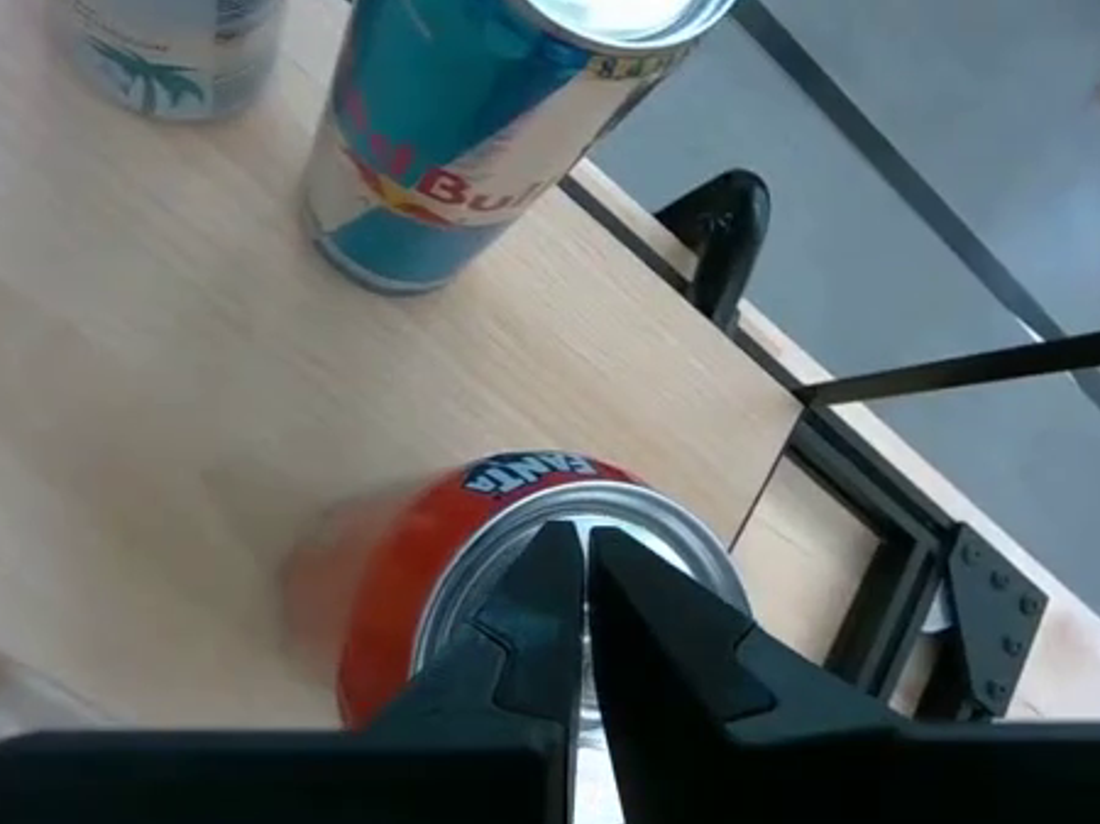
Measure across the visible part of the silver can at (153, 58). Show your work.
Physical size ≈ 4.7 cm
Endpoints: (72, 58), (272, 58)
Size in pixels = 272 − 72 = 200 px
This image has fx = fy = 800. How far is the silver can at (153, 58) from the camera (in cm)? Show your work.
Depth = focal length × physical size ÷ size in pixels = 800 × 4.7 ÷ 200 = 18.8 cm
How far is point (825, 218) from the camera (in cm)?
149.1
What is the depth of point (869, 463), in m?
0.322
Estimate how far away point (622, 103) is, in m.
0.125
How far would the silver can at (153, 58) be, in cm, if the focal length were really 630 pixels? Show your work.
Depth = focal length × physical size ÷ size in pixels = 630 × 4.7 ÷ 200 = 14.8 cm
